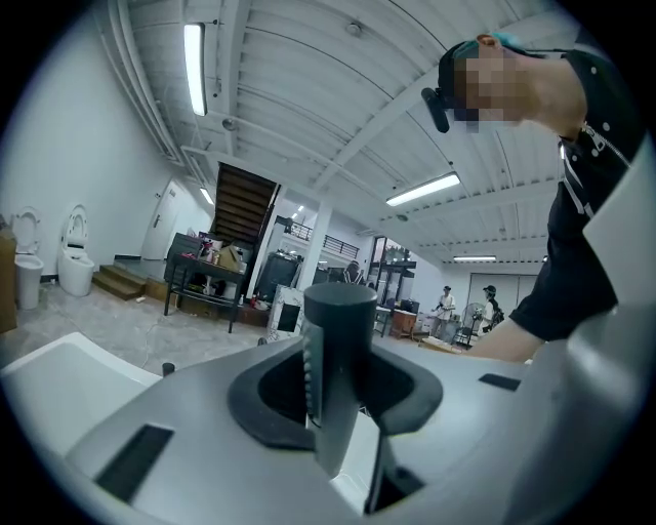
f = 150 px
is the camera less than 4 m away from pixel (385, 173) yes
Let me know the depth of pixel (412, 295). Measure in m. 5.68 m
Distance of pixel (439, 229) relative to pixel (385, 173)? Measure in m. 2.05 m
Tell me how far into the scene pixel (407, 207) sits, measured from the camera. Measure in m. 2.78 m
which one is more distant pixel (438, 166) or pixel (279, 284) pixel (279, 284)
